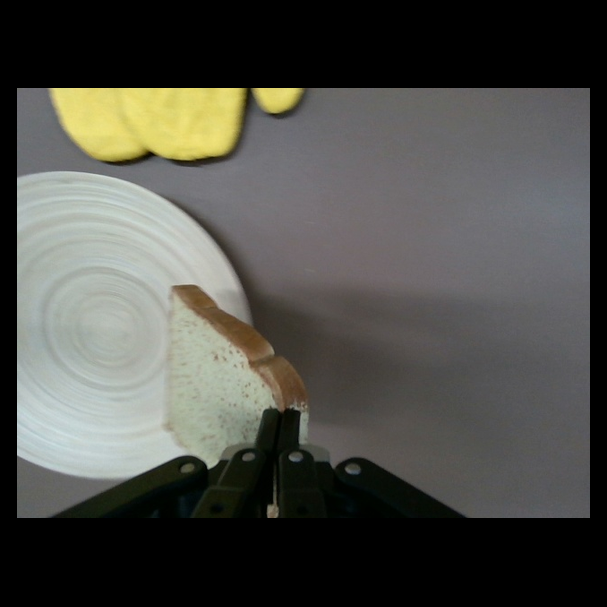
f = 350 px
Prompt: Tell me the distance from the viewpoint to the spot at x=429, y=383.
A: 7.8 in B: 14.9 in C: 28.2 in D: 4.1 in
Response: B: 14.9 in

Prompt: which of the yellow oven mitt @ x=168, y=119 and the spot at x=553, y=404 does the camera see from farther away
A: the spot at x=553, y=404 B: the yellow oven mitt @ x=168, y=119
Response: A: the spot at x=553, y=404

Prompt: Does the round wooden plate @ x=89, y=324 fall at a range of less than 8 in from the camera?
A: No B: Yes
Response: A: No

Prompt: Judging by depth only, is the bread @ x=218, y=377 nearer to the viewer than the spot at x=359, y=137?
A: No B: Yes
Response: B: Yes

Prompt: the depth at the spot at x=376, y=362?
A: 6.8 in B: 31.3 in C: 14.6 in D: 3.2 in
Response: C: 14.6 in

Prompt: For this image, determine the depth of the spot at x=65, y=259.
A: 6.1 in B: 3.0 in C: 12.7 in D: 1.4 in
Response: C: 12.7 in

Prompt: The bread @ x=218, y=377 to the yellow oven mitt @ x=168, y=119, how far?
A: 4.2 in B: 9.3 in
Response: B: 9.3 in

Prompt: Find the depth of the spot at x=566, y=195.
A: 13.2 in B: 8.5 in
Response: A: 13.2 in

